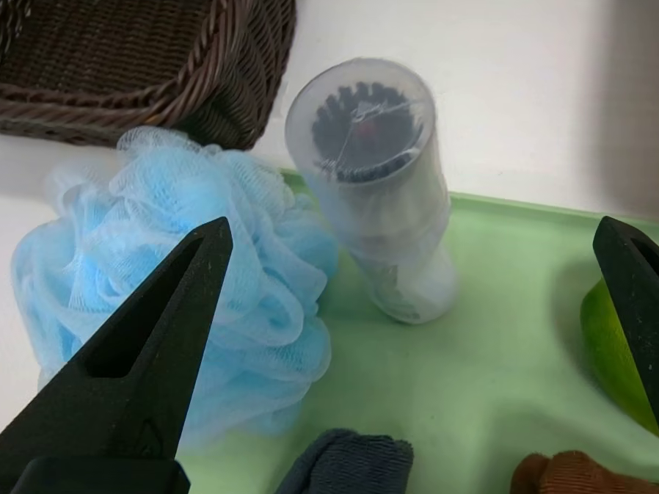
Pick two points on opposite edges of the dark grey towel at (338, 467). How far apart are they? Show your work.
Physical size ≈ 4.9 cm
Edges: (292, 466), (409, 470)
Size in the image = √((409 − 292)² + (470 − 466)²) = 117 px
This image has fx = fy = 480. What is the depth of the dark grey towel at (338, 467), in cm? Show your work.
Distance = focal length × physical size ÷ size in the image = 480 × 4.9 ÷ 117 = 20.1 cm
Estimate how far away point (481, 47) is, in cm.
30.9
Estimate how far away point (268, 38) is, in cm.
27.9
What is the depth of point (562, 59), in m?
0.293
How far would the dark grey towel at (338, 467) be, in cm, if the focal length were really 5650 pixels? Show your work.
Distance = focal length × physical size ÷ size in the image = 5650 × 4.9 ÷ 117 = 236.6 cm
